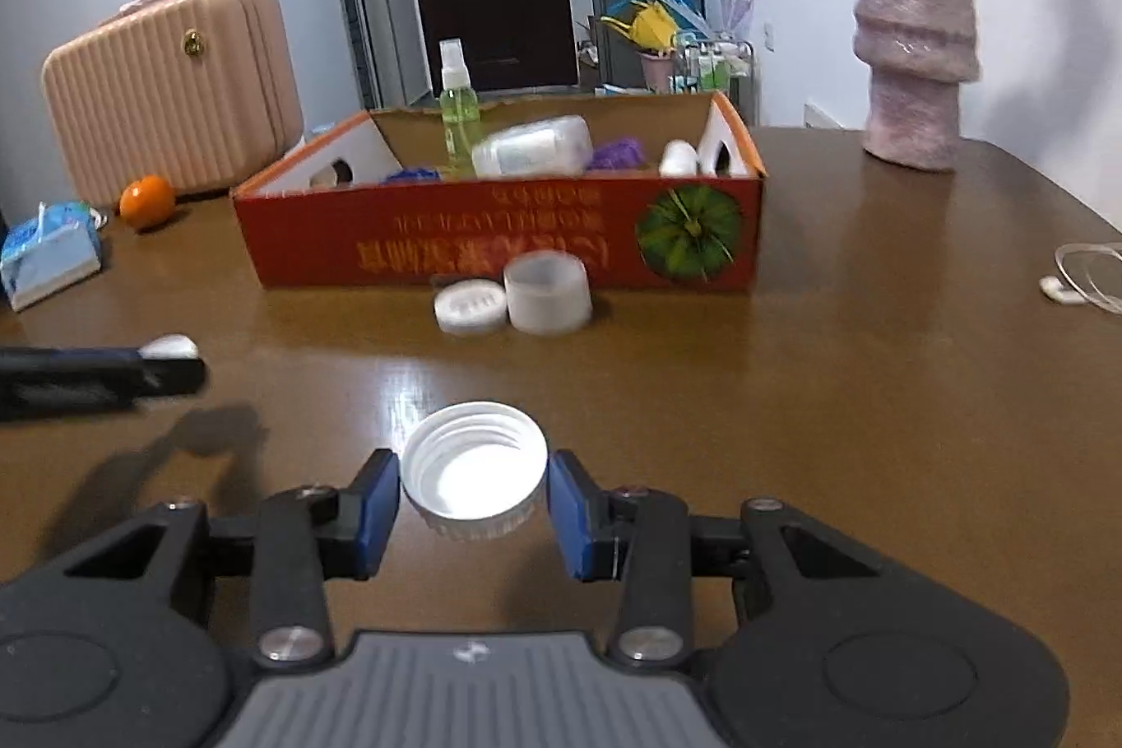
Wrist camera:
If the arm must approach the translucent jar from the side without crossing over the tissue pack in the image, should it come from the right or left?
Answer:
Right
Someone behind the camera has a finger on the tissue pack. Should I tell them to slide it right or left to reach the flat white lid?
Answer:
Right
